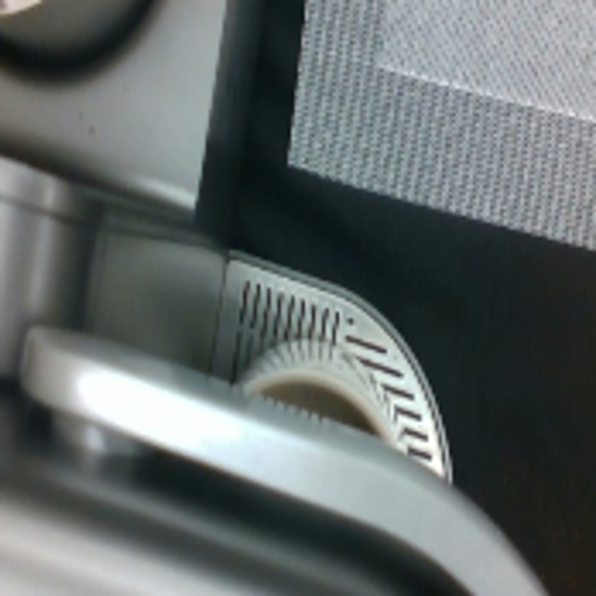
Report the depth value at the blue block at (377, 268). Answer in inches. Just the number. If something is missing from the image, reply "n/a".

n/a

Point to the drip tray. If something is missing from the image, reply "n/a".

(344, 361)

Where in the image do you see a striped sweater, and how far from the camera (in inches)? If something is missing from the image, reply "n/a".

n/a

